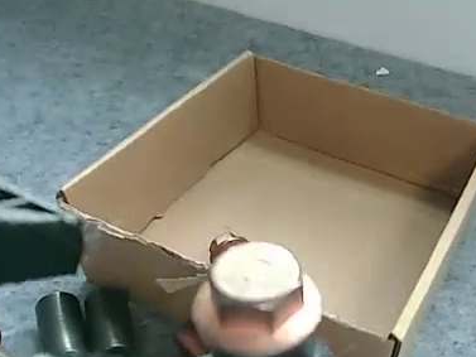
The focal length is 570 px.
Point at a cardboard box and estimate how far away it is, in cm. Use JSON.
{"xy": [345, 173], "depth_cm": 33.7}
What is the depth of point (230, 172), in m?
0.33
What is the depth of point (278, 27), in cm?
48.1
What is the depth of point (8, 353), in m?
0.24
